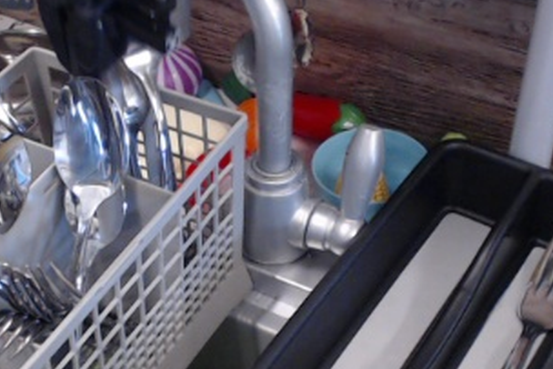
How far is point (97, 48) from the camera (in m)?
0.508
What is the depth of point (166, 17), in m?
0.484
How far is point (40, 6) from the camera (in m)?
0.508
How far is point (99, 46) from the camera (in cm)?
50.7
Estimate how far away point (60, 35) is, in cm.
52.1
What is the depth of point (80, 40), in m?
0.511
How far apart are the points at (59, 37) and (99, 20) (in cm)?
3.6
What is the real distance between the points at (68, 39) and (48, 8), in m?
0.025
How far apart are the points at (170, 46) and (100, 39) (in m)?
0.033
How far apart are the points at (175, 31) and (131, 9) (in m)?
0.023
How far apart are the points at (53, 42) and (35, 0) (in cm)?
2.5
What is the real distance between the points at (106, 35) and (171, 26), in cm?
3.2
